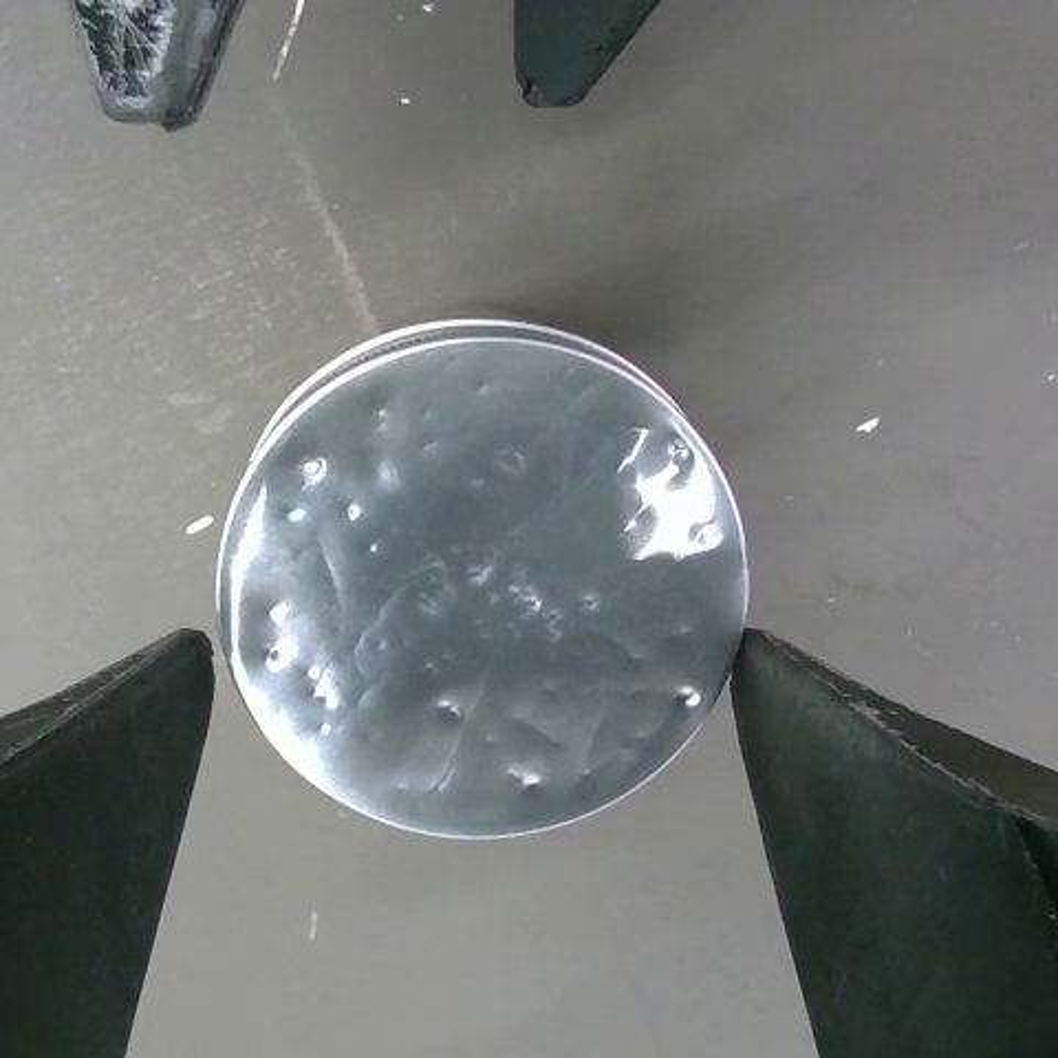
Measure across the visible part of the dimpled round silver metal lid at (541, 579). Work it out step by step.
Real span ≈ 8.3 cm
Edge pixels: (219, 579), (746, 579)
Apparent span = 746 - 219 = 527 px
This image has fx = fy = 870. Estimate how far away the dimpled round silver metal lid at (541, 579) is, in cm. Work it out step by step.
Distance from the camera = focal length * real span / apparent span = 870 * 8.3 / 527 = 13.7 cm
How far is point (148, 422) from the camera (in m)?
0.230
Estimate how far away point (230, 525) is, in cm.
13.3
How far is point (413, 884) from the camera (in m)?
0.274
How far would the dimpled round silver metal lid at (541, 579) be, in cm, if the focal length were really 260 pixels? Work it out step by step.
Distance from the camera = focal length * real span / apparent span = 260 * 8.3 / 527 = 4.1 cm
